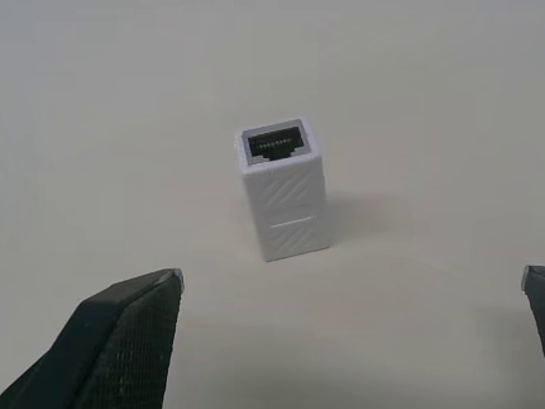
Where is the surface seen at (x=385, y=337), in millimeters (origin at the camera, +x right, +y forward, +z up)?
(26, 112, -31)

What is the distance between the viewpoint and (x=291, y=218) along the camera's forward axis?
0.418 ft

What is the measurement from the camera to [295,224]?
129 millimetres

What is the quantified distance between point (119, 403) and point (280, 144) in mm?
74

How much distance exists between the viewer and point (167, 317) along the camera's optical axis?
0.304 feet

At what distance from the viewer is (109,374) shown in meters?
0.067

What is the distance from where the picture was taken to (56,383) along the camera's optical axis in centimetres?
6.2

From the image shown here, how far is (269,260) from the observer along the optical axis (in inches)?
5.39

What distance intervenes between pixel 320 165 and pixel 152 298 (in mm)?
51

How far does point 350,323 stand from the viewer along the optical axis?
0.118 meters

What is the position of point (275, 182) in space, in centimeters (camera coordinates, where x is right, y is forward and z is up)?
(0.1, 11.8, 0.5)

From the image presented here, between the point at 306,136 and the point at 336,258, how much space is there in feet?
0.118

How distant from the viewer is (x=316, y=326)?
0.389 ft

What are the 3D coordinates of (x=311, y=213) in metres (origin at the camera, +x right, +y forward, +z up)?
(0.010, 0.127, -0.002)

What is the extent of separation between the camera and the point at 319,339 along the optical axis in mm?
114
